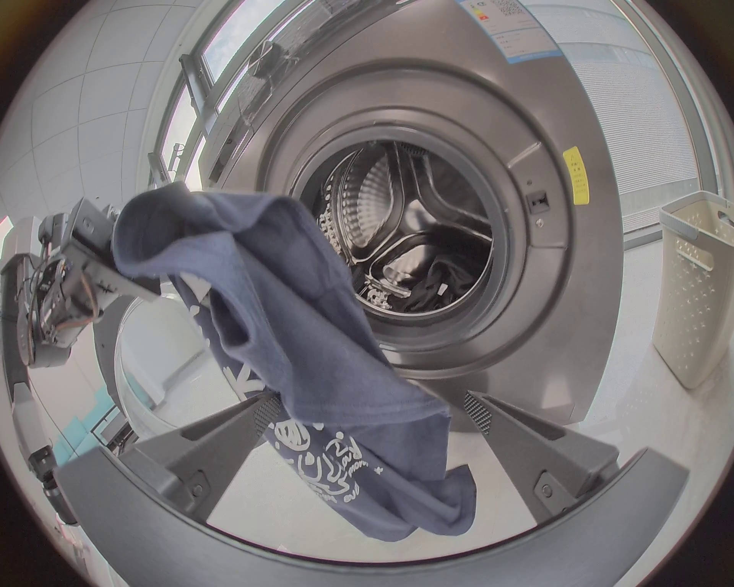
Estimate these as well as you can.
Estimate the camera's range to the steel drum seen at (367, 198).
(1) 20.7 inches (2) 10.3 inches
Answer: 1
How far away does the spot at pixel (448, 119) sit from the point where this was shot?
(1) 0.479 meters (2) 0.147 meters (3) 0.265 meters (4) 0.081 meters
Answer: 2
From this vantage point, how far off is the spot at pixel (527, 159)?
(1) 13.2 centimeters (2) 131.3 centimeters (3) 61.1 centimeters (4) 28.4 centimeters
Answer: 1
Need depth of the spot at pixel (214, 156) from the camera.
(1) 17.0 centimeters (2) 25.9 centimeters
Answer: 2
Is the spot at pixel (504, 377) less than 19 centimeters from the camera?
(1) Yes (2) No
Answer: 2
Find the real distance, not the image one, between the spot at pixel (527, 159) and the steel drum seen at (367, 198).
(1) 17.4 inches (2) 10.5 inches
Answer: 1
